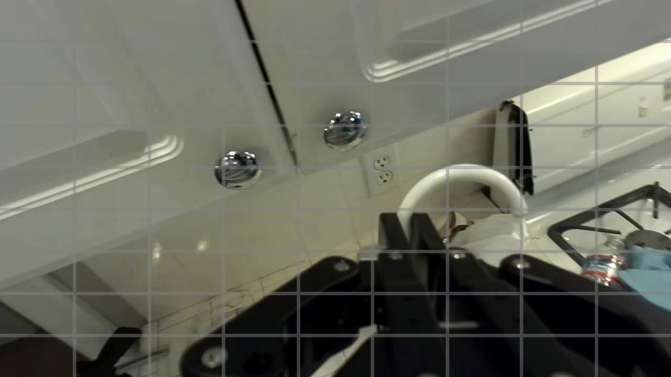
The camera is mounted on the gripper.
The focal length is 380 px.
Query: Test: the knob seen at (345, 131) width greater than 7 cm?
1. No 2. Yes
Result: 1. No
